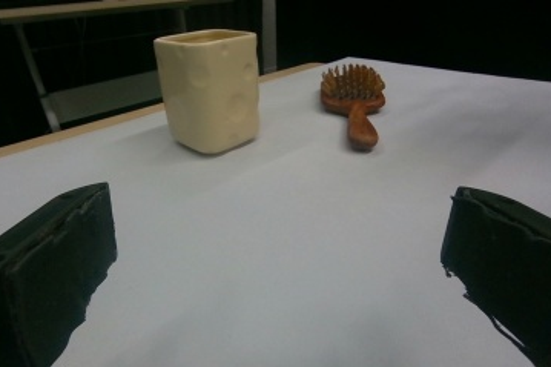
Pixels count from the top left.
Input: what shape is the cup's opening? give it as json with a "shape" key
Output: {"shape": "square with rounded corners"}
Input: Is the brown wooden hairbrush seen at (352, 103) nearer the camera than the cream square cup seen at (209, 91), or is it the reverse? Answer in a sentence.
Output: The cream square cup is nearer the lens.
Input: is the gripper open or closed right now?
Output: open, holding nothing
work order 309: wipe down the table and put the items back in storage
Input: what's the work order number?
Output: the work order number is 309.
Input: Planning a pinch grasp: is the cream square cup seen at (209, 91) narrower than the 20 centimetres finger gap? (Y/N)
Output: Y.
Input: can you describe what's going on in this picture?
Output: a cream cup with round dimples and a brown wooden hairbrush are sitting on a white-covered table. two dark gripper fingers with ragged edges poke in from the left and right sides. the background is mostly dark, with what looks like another table or shelf at the upper left.
